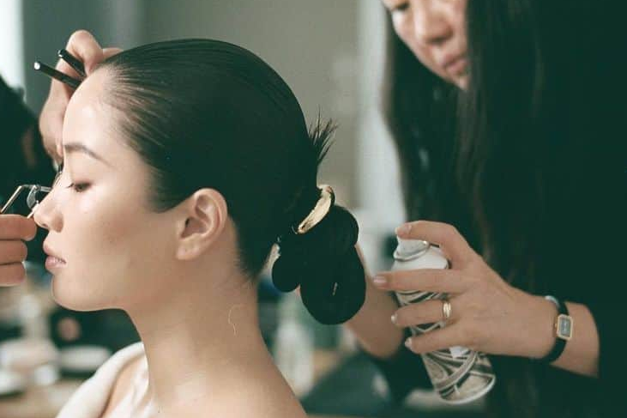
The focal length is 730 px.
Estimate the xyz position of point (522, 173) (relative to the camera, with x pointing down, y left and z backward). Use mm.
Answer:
(-44, -258, -908)

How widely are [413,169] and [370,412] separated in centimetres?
56

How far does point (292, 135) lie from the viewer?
2.46ft

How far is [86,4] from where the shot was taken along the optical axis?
66.3 inches

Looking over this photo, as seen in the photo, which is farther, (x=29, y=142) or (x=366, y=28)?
(x=366, y=28)

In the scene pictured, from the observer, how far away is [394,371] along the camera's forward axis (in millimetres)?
1044

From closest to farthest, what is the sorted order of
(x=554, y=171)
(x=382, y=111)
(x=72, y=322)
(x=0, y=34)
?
(x=554, y=171) < (x=382, y=111) < (x=0, y=34) < (x=72, y=322)

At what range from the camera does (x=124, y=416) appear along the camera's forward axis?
0.87 metres

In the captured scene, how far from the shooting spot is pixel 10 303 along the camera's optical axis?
73.6 inches

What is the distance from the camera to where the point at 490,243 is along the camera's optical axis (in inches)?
36.6

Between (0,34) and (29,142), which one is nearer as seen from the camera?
(29,142)

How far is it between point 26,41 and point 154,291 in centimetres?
87

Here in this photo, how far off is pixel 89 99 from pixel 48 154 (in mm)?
200

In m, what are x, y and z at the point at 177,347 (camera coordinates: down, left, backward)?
(0.15, 0.15, -0.79)

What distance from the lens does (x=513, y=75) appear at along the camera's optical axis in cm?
90

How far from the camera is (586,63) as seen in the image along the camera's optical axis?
0.91 metres

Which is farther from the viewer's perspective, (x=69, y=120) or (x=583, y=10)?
(x=583, y=10)

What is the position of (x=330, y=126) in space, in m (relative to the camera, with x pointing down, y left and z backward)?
(-0.09, -0.02, -0.79)

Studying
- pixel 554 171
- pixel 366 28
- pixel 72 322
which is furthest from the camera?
pixel 366 28

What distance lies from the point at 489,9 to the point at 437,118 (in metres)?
0.21

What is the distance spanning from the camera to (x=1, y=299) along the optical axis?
1.87m

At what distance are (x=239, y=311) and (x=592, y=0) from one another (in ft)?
1.92

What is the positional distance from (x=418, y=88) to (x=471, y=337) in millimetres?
418
